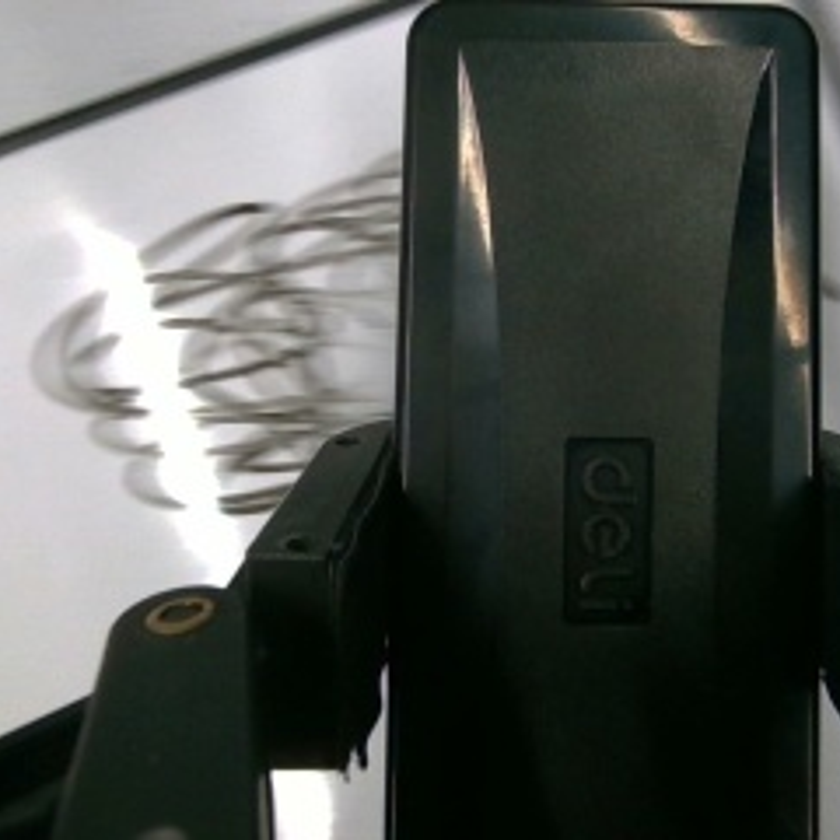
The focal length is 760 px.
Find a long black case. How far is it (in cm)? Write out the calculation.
Pixel: (603, 635)
Edge pixels: (400, 421), (813, 421)
Span in pixels = 813 − 400 = 413 px
True span ≈ 4.3 cm
Distance from the camera = focal length × true span ÷ span in pixels = 760 × 4.3 ÷ 413 = 7.9 cm
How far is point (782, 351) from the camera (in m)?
0.078
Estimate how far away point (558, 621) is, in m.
0.076
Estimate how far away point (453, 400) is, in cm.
7.8
